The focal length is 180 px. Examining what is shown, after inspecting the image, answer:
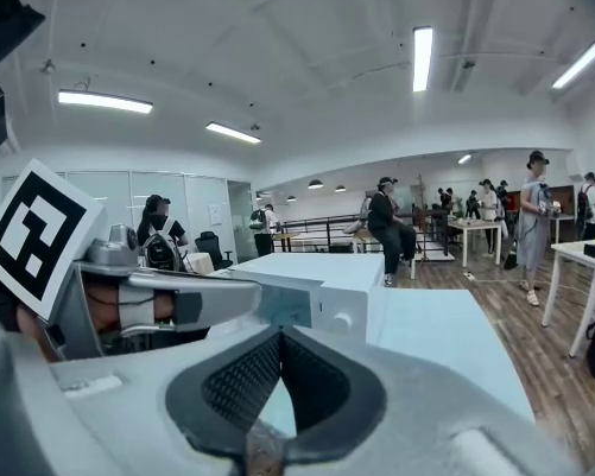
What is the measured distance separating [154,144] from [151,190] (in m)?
0.92

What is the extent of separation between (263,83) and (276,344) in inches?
148.45

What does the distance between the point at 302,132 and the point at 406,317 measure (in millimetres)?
4433

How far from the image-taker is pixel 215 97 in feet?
8.49

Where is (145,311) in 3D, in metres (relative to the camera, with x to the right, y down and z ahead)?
(-0.095, 0.047, 0.086)

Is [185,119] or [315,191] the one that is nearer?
[185,119]

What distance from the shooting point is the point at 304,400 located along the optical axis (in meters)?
0.08

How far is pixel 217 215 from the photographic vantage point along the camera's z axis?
12.513 feet

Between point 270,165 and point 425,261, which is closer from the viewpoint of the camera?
point 425,261

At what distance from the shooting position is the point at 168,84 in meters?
1.88

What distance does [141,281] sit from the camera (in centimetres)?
8.5

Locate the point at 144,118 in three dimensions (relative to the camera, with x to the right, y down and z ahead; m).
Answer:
(-2.780, -2.232, 2.252)

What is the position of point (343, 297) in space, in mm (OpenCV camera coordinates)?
(86, 110, 322)

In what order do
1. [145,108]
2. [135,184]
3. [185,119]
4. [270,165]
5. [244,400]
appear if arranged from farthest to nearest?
[270,165] → [185,119] → [135,184] → [145,108] → [244,400]

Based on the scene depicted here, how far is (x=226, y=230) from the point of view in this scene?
4.00m

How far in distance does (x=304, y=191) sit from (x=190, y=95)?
393.0 cm

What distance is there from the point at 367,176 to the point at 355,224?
2.39 metres

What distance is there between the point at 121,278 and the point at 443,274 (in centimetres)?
344.7

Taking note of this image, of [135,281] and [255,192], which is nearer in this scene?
[135,281]

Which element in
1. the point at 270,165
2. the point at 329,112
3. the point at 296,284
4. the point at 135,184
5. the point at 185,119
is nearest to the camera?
the point at 296,284

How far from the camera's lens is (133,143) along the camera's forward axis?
219.7 centimetres

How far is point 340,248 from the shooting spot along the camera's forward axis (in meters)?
3.63

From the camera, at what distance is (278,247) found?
411.6 cm
